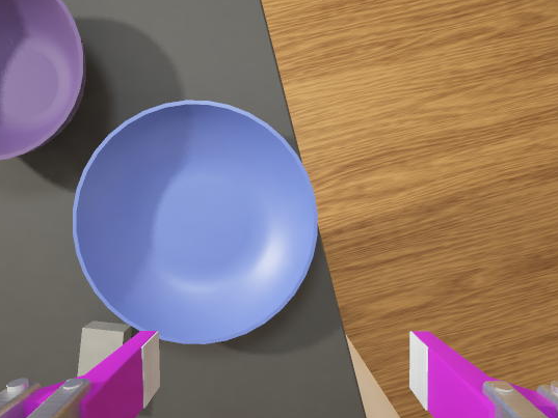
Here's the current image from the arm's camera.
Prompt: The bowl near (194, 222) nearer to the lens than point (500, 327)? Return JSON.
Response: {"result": true}

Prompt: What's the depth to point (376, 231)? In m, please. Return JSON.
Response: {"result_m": 1.248}

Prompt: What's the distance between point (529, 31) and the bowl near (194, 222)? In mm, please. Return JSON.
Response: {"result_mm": 1564}

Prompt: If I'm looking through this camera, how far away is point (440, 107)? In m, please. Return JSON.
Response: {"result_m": 1.263}

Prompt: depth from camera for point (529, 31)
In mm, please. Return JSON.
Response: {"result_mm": 1279}

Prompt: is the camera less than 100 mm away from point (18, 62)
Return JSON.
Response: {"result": false}

